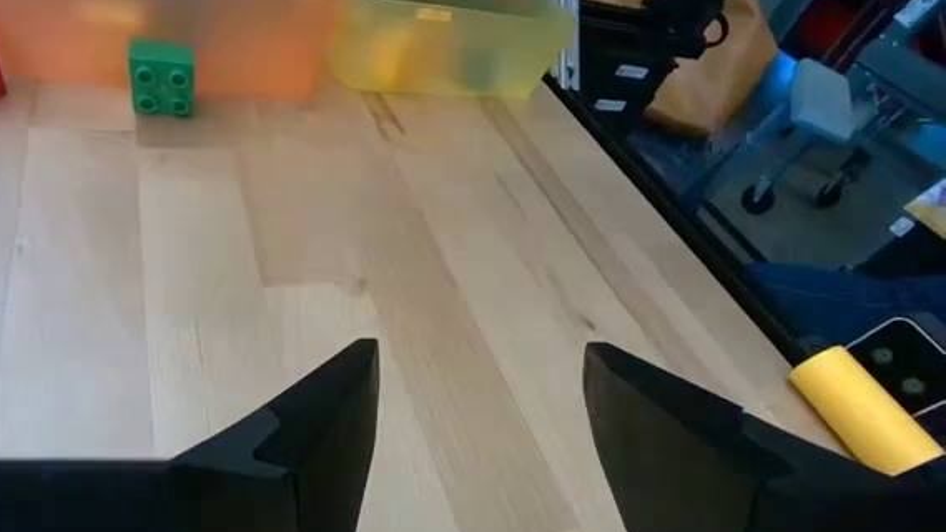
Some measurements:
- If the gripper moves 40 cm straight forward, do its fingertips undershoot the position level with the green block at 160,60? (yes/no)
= No
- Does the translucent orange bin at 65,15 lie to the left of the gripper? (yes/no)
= Yes
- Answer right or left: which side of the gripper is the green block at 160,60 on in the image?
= left
